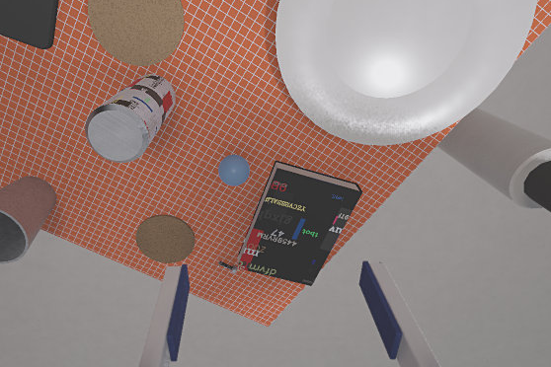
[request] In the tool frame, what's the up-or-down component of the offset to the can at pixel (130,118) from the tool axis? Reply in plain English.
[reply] The TCP, moving up or down in the tool frame to center on the can at pixel (130,118), needs to go 0.8 centimetres up.
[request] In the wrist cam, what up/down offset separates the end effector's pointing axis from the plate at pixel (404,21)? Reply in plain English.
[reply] Relative to where the jaws point in the wrist view, the plate at pixel (404,21) is 7.4 centimetres up.
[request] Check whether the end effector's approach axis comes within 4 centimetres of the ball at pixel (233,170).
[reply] No.
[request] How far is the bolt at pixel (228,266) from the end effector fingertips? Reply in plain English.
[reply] The Euclidean distance from the gripper fingertips to the bolt at pixel (228,266) is 39.0 centimetres.
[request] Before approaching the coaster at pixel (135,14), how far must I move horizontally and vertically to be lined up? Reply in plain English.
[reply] To center the coaster at pixel (135,14) on the tool axis, the gripper moves 12.6 centimetres to the left and 8.0 centimetres up.
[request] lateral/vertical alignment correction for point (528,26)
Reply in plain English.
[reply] The sideways and vertical offset from the gripper's axis to point (528,26) is 28.9 centimetres to the right and 6.9 centimetres up.
